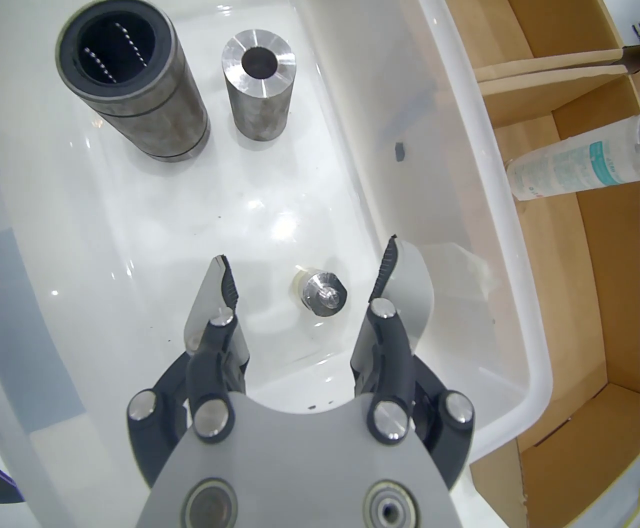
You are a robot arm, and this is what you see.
- i need the depth for pixel 240,260
[millimeters] Tell me briefly.
- The depth of pixel 240,260 is 171 mm.
- How far apart are pixel 91,432 and the shorter steel bushing seen at 257,93 in real space, point to point, in millimeters? Use a full sentence.
- The distance of pixel 91,432 from the shorter steel bushing seen at 257,93 is about 240 mm.
- Which is nearer in depth, pixel 152,304 or the dark bearing sleeve seen at 133,85? Use a full sentence.
- Depth-wise, of pixel 152,304 and the dark bearing sleeve seen at 133,85, the nearer is the dark bearing sleeve seen at 133,85.
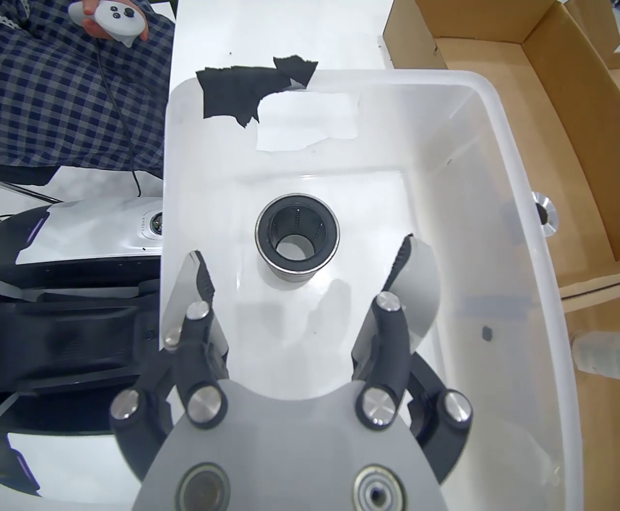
- i need the depth for the white label seen at 306,122
[millimeters] Use a full sentence.
- The depth of the white label seen at 306,122 is 169 mm.
- How far apart are the white label seen at 306,122 and pixel 152,323 in real space, point to point, in millimeters? Use a full sentence.
- The distance of the white label seen at 306,122 from pixel 152,323 is about 519 mm.
- Which is nearer in depth, pixel 464,170 or pixel 395,35? Tell me briefly.
- Depth-wise, of pixel 464,170 and pixel 395,35, the nearer is pixel 464,170.
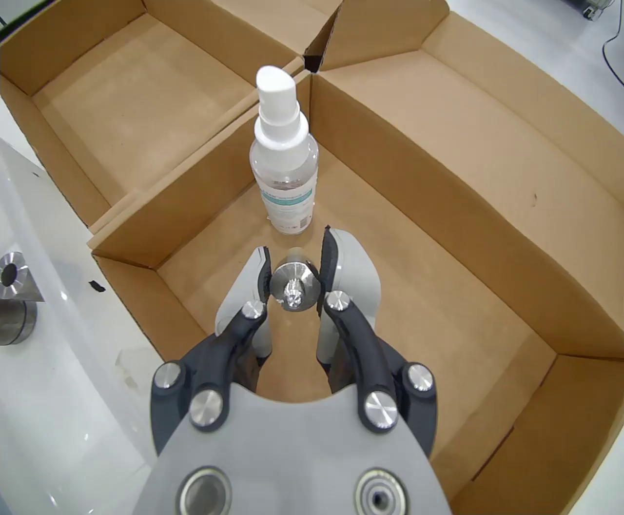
- i need the depth for the spray bottle seen at 285,166
[millimeters] Use a full sentence.
- The depth of the spray bottle seen at 285,166 is 121 mm.
- How far apart are the spray bottle seen at 285,166 and pixel 165,339 in real space, point to point, in millimeters? Use a full sentence.
- The distance of the spray bottle seen at 285,166 from pixel 165,339 is about 131 mm.
- Which is nearer in depth, pixel 230,161 or pixel 170,105? Tell me briefly.
- Depth-wise, of pixel 230,161 and pixel 170,105, the nearer is pixel 230,161.
